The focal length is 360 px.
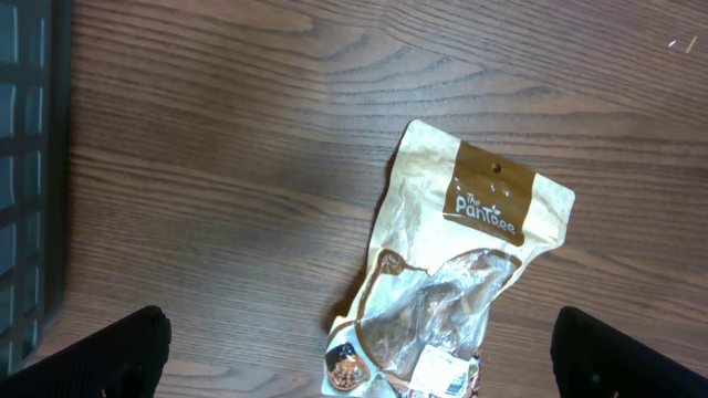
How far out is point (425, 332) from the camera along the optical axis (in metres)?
0.284

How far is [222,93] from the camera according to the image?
25.4 centimetres

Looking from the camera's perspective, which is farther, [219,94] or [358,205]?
[358,205]

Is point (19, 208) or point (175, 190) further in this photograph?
point (175, 190)

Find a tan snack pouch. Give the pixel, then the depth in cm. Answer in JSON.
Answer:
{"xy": [465, 275], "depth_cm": 28.4}

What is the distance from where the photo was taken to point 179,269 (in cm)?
28.1

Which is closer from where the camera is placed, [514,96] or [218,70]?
[218,70]

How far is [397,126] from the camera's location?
0.895ft

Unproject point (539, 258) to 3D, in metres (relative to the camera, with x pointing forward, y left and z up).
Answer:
(0.312, -0.160, -0.051)

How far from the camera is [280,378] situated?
313 mm

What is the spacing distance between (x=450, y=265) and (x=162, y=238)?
22.4 centimetres

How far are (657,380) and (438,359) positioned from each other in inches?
9.67

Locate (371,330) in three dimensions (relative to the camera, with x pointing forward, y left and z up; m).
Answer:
(0.285, -0.012, -0.103)

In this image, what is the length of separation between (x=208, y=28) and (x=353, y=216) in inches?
6.64

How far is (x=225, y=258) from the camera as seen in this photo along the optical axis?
282mm

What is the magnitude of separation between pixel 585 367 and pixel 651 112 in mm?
309

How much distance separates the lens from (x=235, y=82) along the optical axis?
0.253 metres

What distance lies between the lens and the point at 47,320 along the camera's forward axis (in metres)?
0.248
